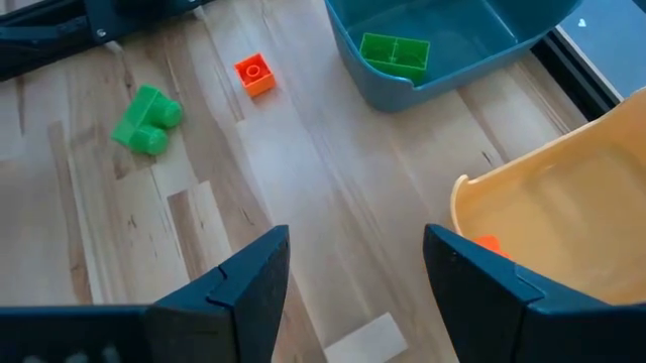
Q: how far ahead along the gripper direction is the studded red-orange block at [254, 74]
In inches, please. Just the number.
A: 10.3
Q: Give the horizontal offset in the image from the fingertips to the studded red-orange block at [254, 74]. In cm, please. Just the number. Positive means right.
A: -8.8
